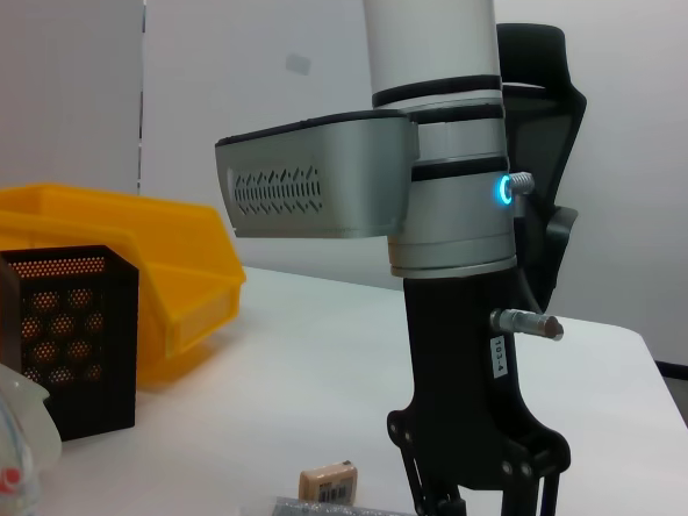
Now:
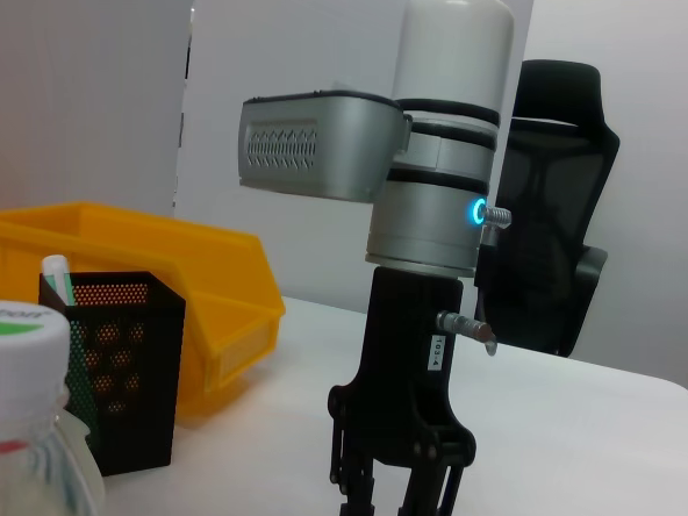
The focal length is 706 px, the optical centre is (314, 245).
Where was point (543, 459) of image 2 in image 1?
hidden
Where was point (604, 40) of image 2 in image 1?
[568, 0]
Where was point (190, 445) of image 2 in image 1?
[153, 408]
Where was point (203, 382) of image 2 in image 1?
[165, 348]
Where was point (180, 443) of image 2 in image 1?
[144, 406]
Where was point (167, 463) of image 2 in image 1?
[131, 425]
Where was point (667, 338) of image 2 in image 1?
[641, 293]
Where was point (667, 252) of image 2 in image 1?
[638, 208]
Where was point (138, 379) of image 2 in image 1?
[97, 346]
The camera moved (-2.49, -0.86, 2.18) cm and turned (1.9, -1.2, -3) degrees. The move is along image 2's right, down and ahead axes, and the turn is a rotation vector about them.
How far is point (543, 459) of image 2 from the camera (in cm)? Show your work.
Match in image 1: hidden, so can't triangulate
Estimated depth ~ 53.3 cm
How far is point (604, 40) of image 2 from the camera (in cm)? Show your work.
Match in image 1: (568, 0)
Lens distortion: small
Corrected for the turn = (568, 0) rotated by (-1.9, 1.2, 3) degrees = (594, 38)
Shift in x = 594 - 604 = -10 px
Pixels from centre = 594 - 314 = 280 px
Depth = (focal length * move right - pixels from centre * move ahead) / shift = (706 * (-2.49) - 280 * 2.18) / (-10) = (-1757.94 - 610.4) / (-10) = -2368.34 / (-10) = 236.8 cm
